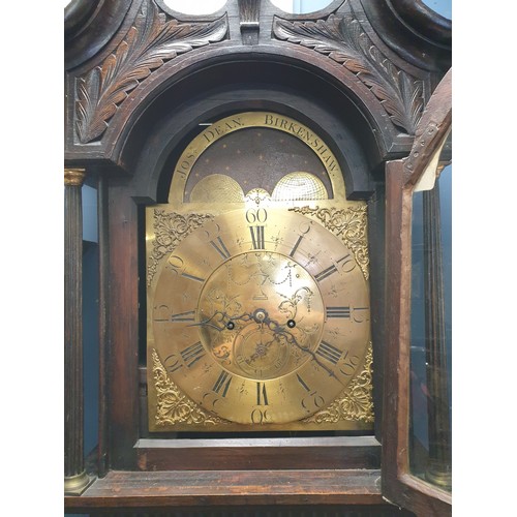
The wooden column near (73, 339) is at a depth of 37 inches.
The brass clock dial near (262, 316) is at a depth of 40 inches.
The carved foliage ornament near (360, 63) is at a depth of 38 inches.
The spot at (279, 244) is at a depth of 41 inches.
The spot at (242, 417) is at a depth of 40 inches.
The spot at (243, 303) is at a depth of 41 inches.
